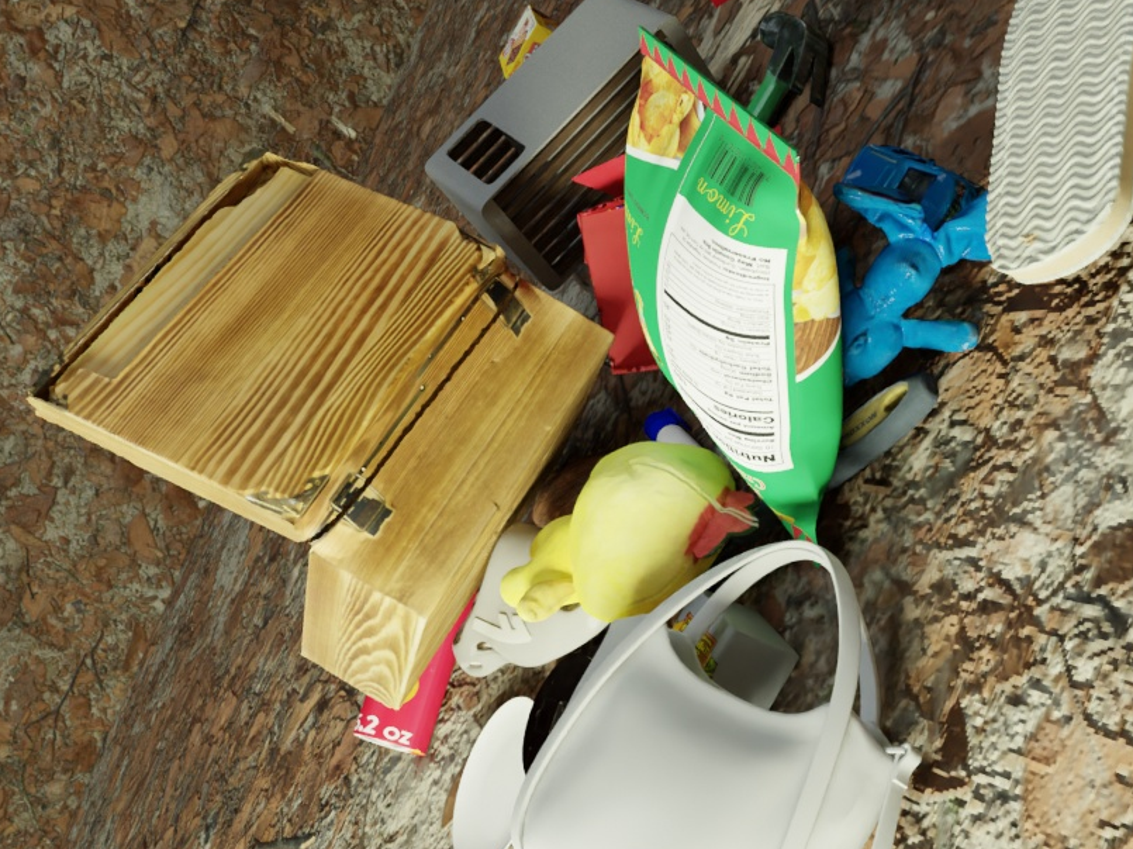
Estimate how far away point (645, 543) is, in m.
0.778
